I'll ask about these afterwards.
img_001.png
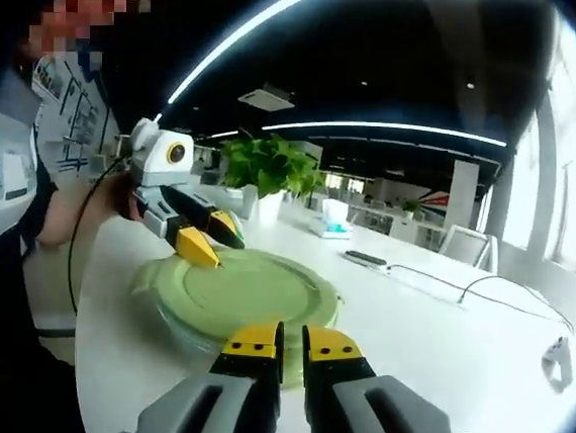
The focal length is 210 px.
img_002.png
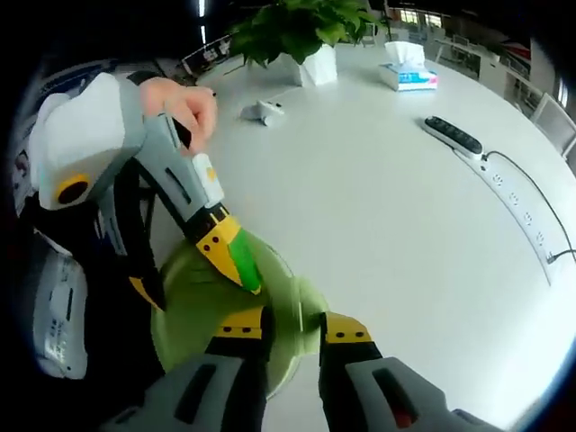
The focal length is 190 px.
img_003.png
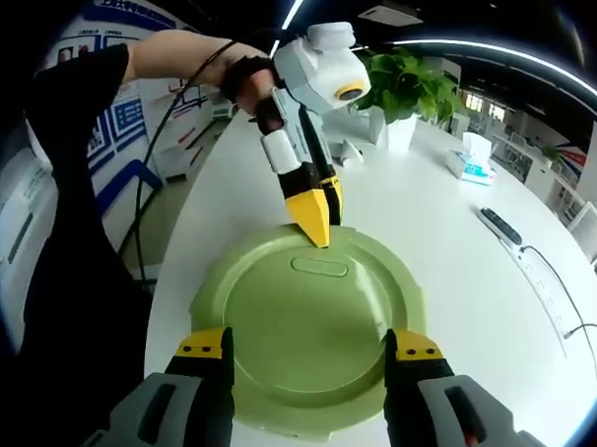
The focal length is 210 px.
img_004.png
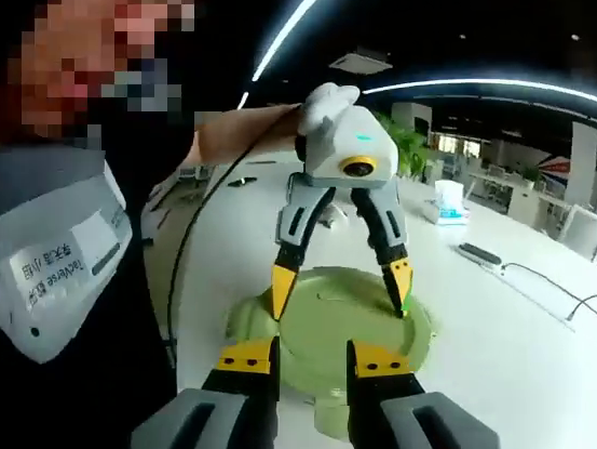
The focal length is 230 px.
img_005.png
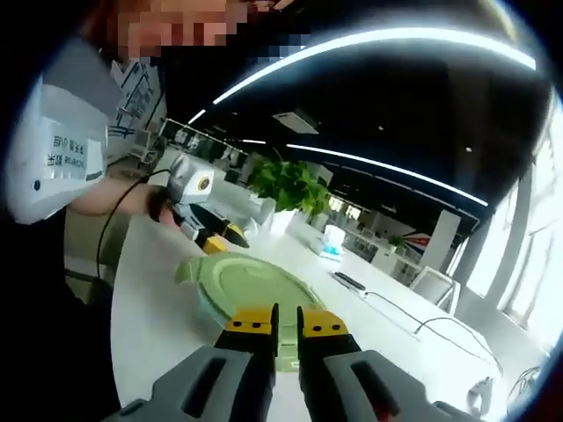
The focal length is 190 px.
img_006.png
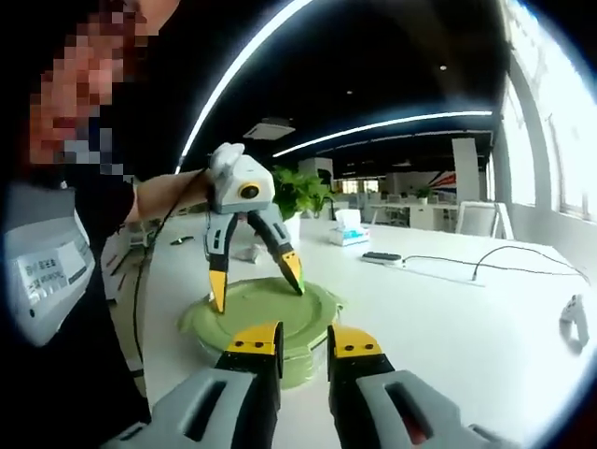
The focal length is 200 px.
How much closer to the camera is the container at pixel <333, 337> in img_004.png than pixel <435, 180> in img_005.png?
282 cm
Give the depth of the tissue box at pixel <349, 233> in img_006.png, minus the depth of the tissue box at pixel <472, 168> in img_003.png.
34 cm
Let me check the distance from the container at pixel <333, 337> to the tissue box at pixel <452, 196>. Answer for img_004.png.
65 cm
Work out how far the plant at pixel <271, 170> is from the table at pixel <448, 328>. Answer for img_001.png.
63 cm
